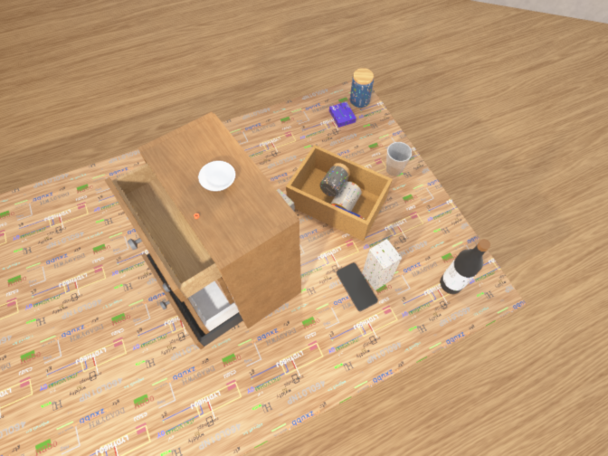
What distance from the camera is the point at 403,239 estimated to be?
4.791ft

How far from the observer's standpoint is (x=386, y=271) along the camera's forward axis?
4.131 feet

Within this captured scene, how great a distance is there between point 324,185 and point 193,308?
0.578 meters

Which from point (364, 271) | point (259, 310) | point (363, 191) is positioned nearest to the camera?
point (259, 310)

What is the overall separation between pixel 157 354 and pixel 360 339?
604mm

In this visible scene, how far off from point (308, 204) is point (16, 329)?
958 millimetres

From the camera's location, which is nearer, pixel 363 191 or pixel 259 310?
pixel 259 310

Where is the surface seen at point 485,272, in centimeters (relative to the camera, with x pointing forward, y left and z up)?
(140.0, -60.9, -15.0)

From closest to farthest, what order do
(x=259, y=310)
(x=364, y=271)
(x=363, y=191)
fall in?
(x=259, y=310) < (x=364, y=271) < (x=363, y=191)

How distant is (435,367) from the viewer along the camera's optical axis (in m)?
2.041

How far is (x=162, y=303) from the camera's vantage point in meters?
1.293

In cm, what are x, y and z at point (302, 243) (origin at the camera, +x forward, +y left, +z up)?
(145.5, 0.2, -5.3)

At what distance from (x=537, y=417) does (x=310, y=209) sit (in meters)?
1.498

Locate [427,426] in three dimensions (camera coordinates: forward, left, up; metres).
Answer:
(1.922, -0.565, -0.905)

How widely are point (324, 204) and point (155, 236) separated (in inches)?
21.86

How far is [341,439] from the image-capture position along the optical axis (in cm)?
190.6

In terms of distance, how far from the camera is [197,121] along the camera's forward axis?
3.553 feet

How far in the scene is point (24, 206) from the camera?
1.529 m

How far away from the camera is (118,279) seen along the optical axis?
4.602ft

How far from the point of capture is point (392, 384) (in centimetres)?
201.0

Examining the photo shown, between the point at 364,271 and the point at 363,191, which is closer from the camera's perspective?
the point at 364,271

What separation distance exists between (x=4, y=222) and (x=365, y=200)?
1225 mm
